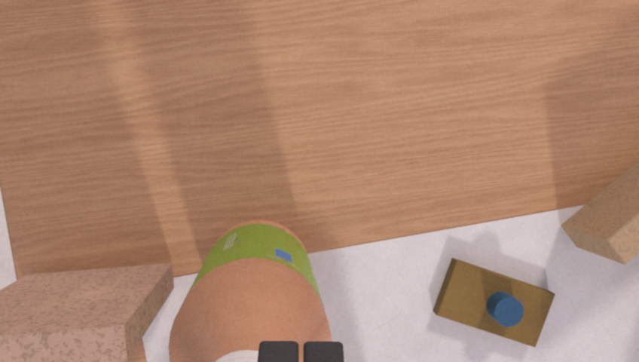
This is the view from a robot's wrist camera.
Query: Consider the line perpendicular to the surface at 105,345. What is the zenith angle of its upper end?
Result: 0°.
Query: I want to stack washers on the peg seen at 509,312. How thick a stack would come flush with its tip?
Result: 13 mm.
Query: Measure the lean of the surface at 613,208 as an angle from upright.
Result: 0°.
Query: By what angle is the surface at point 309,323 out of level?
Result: 63°.
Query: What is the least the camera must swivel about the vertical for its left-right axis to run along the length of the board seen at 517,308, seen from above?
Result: 19°.
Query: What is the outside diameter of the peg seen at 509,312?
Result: 18 mm.
